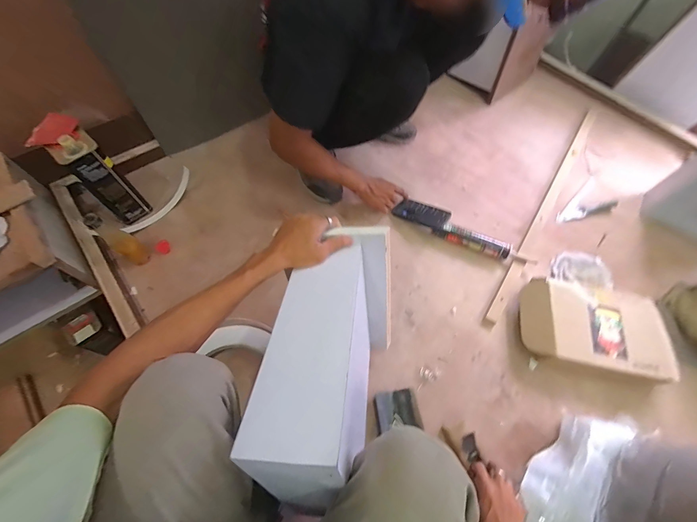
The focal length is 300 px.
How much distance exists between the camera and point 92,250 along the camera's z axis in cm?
79.8

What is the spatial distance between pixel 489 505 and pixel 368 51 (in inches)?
35.28

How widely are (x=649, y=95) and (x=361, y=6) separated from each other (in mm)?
1301

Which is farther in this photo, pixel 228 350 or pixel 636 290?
pixel 636 290

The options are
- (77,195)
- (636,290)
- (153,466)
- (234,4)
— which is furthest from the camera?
(234,4)

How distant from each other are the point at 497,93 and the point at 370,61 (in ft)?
2.81

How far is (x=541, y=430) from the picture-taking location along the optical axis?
701 millimetres

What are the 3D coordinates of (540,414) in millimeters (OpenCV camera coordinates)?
(459, 366, 721)

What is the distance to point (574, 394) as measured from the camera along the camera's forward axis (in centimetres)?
72.6

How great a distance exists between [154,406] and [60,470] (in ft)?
0.24

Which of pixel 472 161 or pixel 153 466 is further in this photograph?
pixel 472 161

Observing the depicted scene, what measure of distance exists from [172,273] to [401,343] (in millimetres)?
675

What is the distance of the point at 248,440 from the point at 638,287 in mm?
1111

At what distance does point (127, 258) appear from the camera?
0.85 metres

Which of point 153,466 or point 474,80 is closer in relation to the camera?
point 153,466

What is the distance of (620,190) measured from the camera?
42.20 inches

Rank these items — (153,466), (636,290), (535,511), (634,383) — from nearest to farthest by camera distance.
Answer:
(153,466)
(535,511)
(634,383)
(636,290)

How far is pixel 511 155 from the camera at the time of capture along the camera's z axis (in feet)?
3.63

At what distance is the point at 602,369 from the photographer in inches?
27.99

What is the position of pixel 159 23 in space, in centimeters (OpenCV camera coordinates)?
(-59.0, -74.1, 94.3)

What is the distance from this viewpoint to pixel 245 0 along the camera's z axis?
110.2cm

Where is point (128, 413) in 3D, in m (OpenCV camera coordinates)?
(-0.211, 0.146, 0.289)

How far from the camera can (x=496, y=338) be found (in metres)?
0.79
